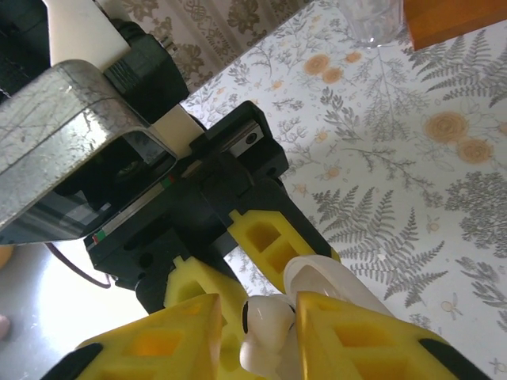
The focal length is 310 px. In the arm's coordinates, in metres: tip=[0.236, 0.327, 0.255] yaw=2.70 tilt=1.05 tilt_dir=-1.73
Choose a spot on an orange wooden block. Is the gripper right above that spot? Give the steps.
Orange wooden block: pixel (436, 21)
Going straight down, the gripper lands at: (259, 307)
Error right in the picture ≈ 0.153 m
Error up in the picture ≈ 0.358 m
Picture right, in the arm's axes = (cos(yaw), sin(yaw)) = (cos(2.70), sin(2.70)) = (-0.904, 0.427)
Picture up, in the arm's axes = (-sin(yaw), cos(yaw)) = (-0.427, -0.904)
Move = error right * picture right + error up * picture up = 0.153 * (-0.904, 0.427) + 0.358 * (-0.427, -0.904) = (-0.291, -0.258) m
Target = tip + move = (0.236, 0.327) + (-0.291, -0.258) = (-0.055, 0.069) m
Length of the move = sqrt((-0.291)^2 + (-0.258)^2) = 0.389 m
Lined up (within 0.02 m)? 0.389 >= 0.02, so no
